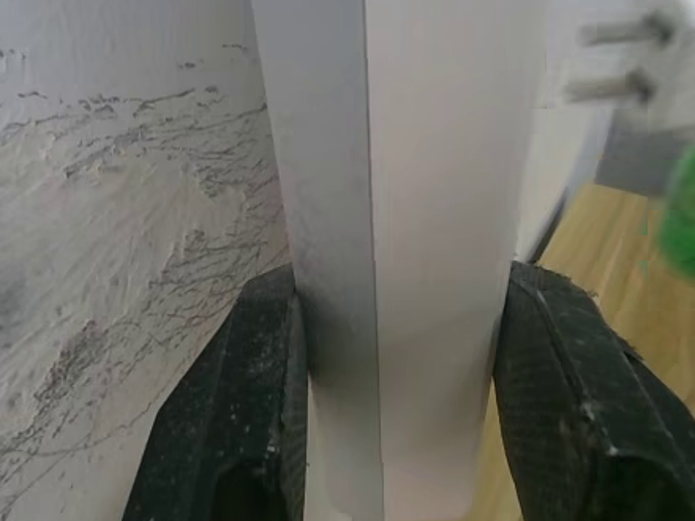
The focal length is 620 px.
[request] How far away from the viewer does point 63,420 sit, in centimetres? Round it. Tell me briefly.
[reply] Point 63,420 sits 10 centimeters from the camera.
[request] Say the depth of point 392,95. (Unit: centimetres) Round it. Tell me briefly.
[reply] Judging by eye, point 392,95 is 6 centimeters from the camera.
[request] Given point 217,206 and point 136,98, return the one farther from the camera. Answer in a sentence.
[reply] Measured from the camera, the farther of point 217,206 and point 136,98 is point 217,206.
[request] Out of point 78,305 and point 588,376, which one is the farther away? Answer in a sentence.
[reply] Comparing point 588,376 and point 78,305, the more distant object is point 78,305.
[request] Say the depth of point 214,308. (Unit: centimetres) Round it. Tell me briefly.
[reply] The z-distance from the camera to point 214,308 is 12 centimeters.
